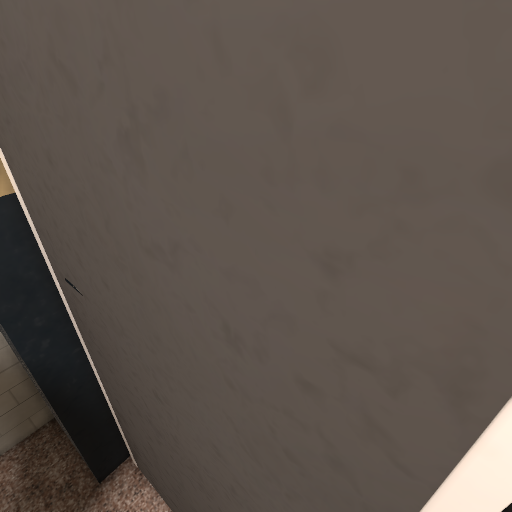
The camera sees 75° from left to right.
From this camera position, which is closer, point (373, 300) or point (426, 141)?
point (426, 141)

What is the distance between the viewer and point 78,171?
408 mm

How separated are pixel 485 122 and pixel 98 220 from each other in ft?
1.396

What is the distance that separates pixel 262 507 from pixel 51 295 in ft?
2.270

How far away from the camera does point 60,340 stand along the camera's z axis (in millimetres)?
921

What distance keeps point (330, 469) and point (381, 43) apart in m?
0.340

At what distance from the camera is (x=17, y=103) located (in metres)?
0.446

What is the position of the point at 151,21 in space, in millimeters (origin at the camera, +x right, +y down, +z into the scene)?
(-68, -152, 216)

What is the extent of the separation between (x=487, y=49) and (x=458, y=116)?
0.073 feet

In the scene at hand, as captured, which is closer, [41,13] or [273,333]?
[273,333]

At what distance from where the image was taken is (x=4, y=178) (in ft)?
2.221

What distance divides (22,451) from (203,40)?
1790 millimetres

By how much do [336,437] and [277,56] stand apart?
287 mm

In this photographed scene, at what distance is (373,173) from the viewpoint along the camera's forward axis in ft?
0.531

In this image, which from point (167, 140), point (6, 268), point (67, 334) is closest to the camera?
point (167, 140)

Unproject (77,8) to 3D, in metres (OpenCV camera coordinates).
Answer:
(-0.141, -0.195, 0.263)

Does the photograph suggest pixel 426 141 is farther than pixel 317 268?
No

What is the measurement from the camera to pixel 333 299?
8.52 inches

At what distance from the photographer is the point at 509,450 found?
0.583 feet

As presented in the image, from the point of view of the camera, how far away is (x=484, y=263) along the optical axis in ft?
0.480

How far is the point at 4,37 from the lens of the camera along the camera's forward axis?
38.0 cm

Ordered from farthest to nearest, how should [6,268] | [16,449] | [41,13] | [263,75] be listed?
[16,449] > [6,268] > [41,13] > [263,75]

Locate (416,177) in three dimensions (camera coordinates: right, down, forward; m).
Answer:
(0.072, -0.035, 0.150)
